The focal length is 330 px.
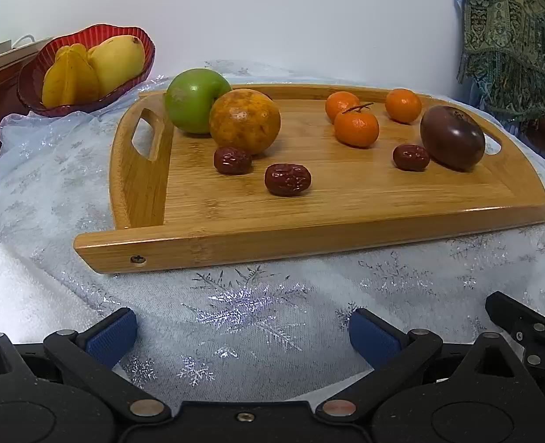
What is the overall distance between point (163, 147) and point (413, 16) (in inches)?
26.81

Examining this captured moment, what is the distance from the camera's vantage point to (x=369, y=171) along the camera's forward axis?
0.801 feet

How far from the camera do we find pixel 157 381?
12.0 cm

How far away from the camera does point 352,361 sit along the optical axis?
0.136 metres

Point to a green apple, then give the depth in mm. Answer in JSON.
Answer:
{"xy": [196, 100], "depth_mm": 243}

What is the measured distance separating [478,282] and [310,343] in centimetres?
11.7

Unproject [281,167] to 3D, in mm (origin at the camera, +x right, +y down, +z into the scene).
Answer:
(6, -34, 204)

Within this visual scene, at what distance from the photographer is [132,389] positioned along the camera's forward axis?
6.2 cm

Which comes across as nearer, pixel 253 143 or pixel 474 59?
pixel 253 143

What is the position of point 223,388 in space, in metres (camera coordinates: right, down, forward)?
(-0.020, 0.069, 0.123)

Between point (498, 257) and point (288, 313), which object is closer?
point (288, 313)

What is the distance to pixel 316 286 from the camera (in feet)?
0.546

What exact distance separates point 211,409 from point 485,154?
34.4cm

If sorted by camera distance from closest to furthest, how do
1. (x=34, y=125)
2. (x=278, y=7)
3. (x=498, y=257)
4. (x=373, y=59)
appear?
1. (x=498, y=257)
2. (x=34, y=125)
3. (x=278, y=7)
4. (x=373, y=59)

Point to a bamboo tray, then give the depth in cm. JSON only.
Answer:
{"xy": [334, 238], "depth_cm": 17.1}

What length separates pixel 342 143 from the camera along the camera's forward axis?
0.278 metres

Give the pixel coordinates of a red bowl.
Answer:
(41, 80)

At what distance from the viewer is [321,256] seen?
0.182 metres

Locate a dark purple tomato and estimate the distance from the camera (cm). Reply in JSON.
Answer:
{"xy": [452, 138], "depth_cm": 24.2}

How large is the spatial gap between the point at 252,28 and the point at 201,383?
652 millimetres

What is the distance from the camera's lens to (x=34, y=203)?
21.1cm
